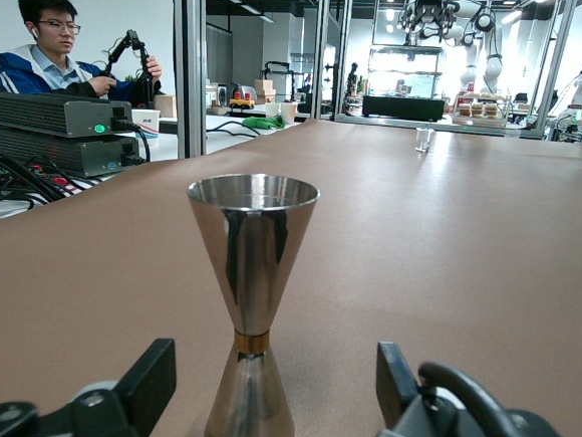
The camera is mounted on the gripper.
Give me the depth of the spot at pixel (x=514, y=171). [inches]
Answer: 34.5 inches
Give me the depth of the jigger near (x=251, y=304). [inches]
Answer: 5.8 inches
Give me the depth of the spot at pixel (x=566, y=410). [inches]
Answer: 8.0 inches
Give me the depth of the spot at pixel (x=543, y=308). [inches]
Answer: 11.8 inches
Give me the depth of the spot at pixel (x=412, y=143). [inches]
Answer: 49.6 inches
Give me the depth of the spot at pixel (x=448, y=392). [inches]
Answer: 4.4 inches
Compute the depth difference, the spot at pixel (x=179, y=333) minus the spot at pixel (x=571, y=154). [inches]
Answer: -38.5 inches
